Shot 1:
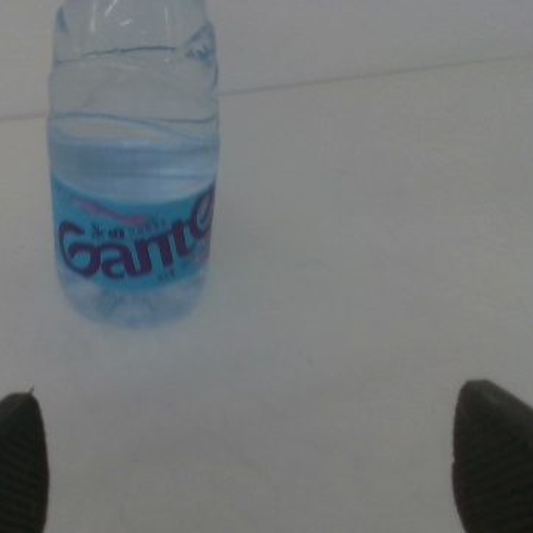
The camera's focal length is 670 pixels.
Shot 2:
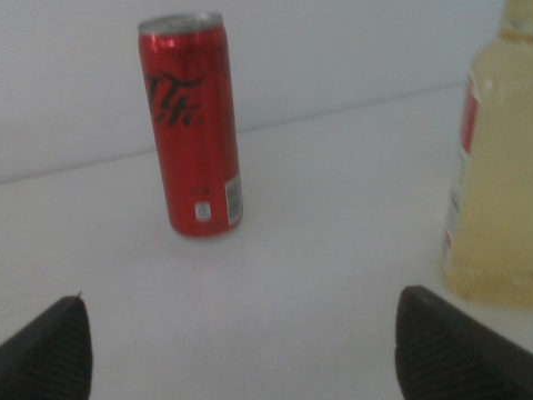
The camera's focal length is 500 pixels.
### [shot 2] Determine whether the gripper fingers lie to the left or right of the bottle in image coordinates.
Left.

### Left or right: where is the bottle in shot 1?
Left.

